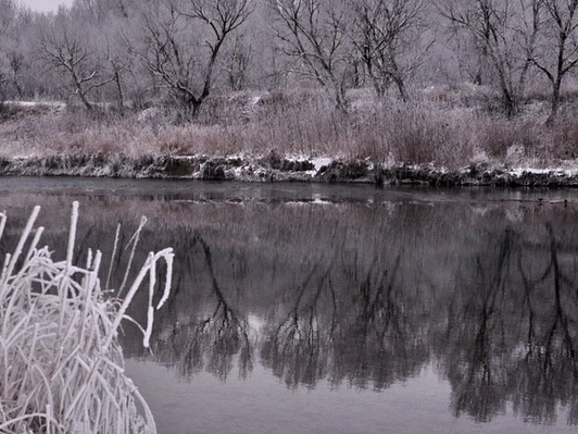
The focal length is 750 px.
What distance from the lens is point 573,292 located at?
9159mm

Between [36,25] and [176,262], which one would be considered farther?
[36,25]

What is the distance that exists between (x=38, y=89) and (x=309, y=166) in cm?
3843

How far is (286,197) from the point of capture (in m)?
19.5

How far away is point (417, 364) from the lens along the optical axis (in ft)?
20.5

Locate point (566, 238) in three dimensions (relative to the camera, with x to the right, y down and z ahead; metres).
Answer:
(4.58, 0.35, 13.02)

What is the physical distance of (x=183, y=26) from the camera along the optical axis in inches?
1504

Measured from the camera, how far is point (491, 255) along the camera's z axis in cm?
1139

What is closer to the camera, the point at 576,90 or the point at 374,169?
the point at 374,169

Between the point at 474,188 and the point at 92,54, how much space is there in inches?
1287

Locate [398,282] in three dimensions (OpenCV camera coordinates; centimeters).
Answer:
(133, 80, 943)

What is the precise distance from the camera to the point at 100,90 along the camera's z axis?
50.0 metres

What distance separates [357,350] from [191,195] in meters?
14.0

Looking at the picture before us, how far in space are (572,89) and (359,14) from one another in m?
10.8

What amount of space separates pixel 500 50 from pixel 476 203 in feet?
57.9

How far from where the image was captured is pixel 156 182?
24219 mm

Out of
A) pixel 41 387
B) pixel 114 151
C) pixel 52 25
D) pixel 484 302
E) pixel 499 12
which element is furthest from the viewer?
pixel 52 25

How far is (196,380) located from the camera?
5675 millimetres

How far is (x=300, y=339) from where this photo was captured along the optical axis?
6858mm

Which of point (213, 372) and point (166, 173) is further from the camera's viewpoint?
point (166, 173)

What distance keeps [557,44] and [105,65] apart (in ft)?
88.6

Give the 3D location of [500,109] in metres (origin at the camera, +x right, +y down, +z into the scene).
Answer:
(9.38, -4.83, 34.56)

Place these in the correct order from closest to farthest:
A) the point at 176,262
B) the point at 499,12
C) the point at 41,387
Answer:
the point at 41,387 → the point at 176,262 → the point at 499,12
